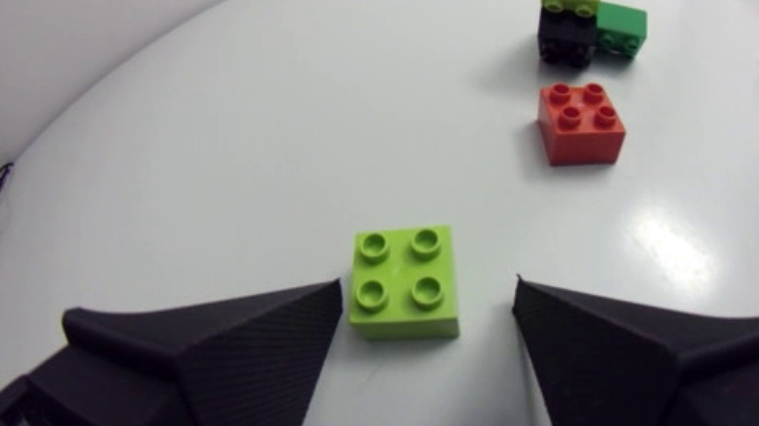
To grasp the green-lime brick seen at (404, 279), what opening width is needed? Approximately 29 mm.
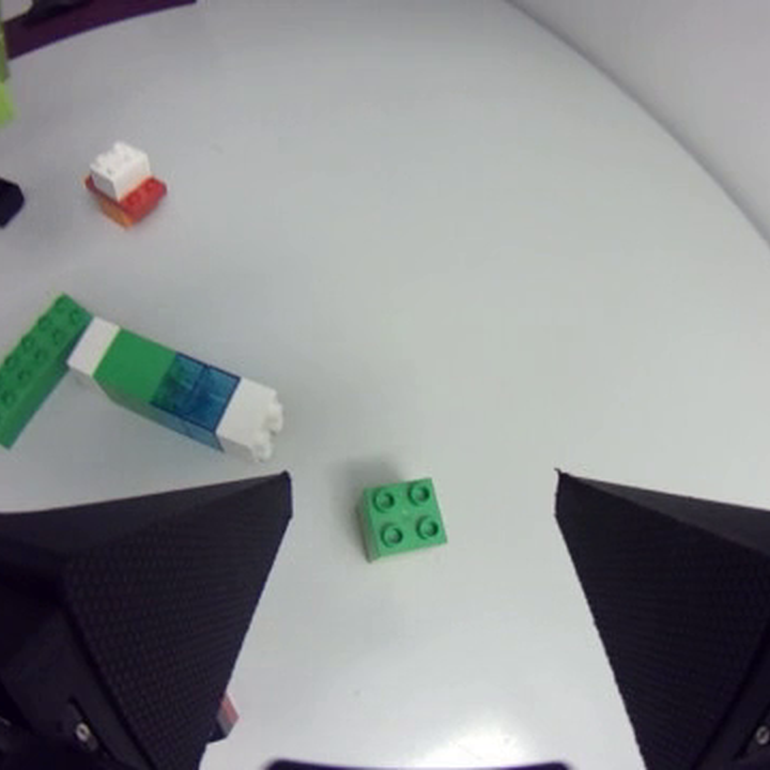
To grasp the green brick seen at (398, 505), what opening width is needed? Approximately 34 mm.
